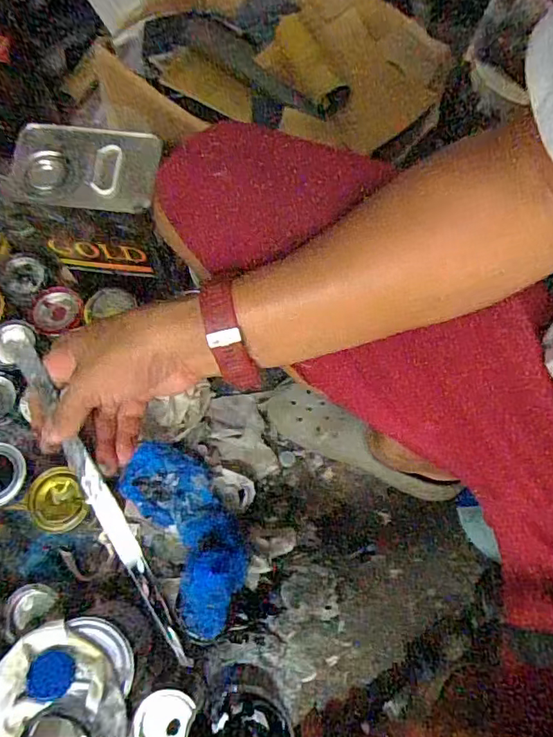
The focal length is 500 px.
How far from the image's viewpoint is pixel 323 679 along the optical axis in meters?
0.64

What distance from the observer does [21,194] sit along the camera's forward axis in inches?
21.85

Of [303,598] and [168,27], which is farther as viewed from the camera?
[168,27]

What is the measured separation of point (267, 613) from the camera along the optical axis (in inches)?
26.31

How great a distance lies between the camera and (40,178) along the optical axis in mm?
562

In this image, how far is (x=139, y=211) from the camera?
0.56 m

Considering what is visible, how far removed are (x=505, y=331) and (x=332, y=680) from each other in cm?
51.2

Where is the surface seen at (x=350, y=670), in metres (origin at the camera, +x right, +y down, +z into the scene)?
(0.095, 0.390, 0.645)

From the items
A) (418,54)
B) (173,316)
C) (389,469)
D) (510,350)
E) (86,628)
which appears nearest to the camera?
(173,316)

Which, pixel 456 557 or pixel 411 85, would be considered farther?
pixel 411 85

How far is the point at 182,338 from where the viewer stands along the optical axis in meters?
0.32

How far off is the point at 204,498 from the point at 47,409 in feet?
1.11

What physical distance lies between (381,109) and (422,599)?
2.358 ft

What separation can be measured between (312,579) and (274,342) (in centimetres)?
47.2

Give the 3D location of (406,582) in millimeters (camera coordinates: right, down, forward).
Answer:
(177, 292, 683)

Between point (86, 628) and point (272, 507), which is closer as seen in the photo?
point (86, 628)

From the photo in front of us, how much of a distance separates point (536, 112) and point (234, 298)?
0.632ft

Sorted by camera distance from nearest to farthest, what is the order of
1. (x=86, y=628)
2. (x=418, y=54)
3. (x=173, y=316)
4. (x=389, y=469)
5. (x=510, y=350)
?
(x=173, y=316)
(x=510, y=350)
(x=86, y=628)
(x=389, y=469)
(x=418, y=54)

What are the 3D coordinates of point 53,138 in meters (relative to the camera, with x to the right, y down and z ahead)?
(-0.256, -0.262, 0.574)

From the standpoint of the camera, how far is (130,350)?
0.32 m

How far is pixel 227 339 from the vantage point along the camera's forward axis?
1.033 feet

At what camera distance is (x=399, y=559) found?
2.272 ft

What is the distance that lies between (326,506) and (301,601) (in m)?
0.13
